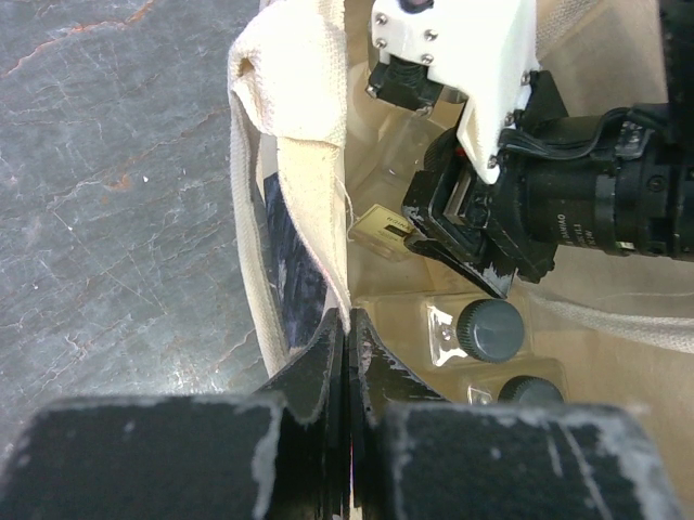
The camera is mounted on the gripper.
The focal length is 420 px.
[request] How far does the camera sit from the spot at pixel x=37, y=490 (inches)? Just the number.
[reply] 1.2
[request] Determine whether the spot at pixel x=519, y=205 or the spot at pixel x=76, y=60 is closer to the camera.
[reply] spot at pixel x=519, y=205
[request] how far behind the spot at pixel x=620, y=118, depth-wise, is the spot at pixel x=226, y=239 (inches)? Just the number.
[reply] 8.7
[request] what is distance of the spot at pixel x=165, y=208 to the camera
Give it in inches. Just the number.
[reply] 14.6
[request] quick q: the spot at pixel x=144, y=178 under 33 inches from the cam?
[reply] Yes
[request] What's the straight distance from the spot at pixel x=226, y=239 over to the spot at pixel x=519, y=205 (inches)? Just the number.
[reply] 10.6
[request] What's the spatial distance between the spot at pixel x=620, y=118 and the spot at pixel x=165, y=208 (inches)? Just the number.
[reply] 13.4
